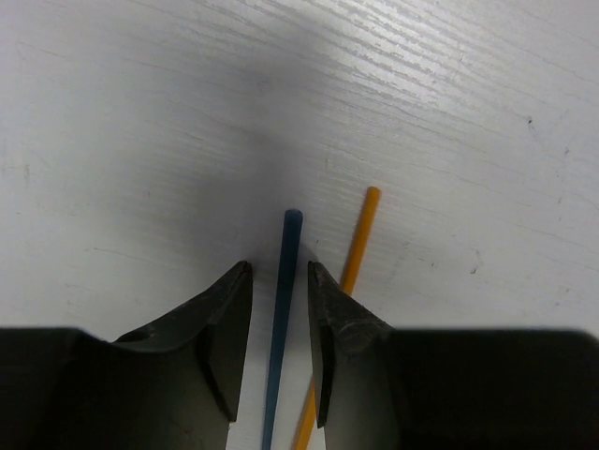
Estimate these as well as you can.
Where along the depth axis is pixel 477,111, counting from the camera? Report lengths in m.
0.122 meters

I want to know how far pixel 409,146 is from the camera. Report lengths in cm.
12.7 centimeters

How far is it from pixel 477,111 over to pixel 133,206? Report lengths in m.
0.126 meters

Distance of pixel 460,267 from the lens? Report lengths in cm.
14.7 centimeters

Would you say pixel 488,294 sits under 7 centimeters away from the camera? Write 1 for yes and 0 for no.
0

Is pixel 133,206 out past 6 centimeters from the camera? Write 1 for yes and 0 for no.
1

